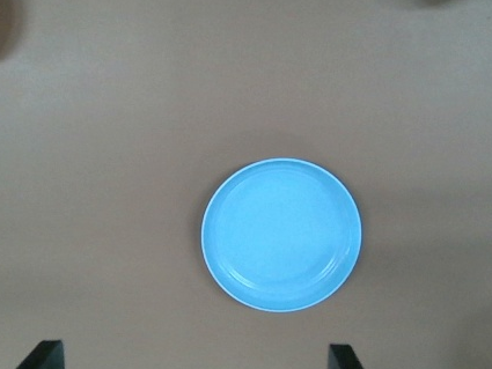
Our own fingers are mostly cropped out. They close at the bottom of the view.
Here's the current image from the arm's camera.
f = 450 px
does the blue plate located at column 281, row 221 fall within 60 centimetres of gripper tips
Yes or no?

Yes.

